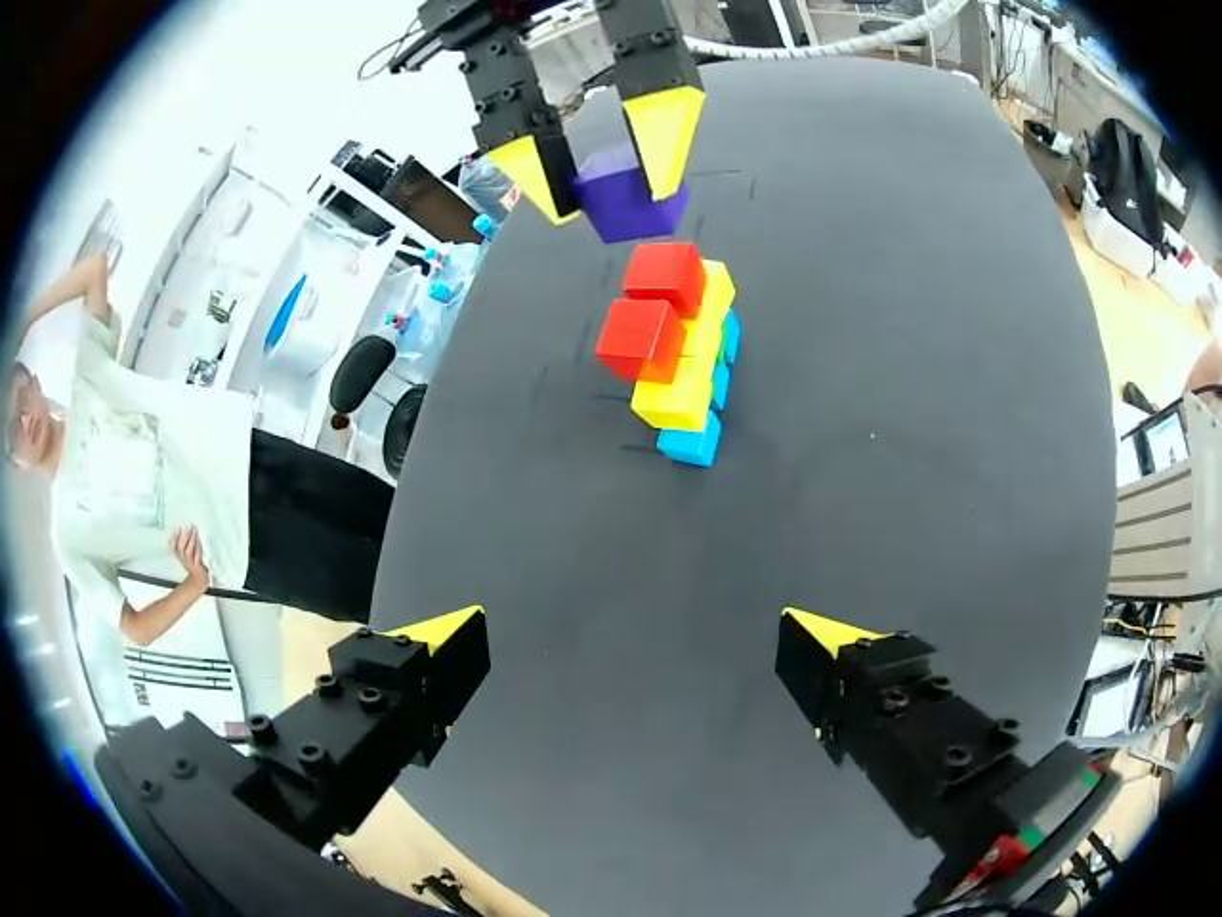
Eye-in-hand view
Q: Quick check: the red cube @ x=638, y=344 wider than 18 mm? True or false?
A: true
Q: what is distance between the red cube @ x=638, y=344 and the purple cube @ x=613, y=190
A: 71 mm
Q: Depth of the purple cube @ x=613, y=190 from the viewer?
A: 113 mm
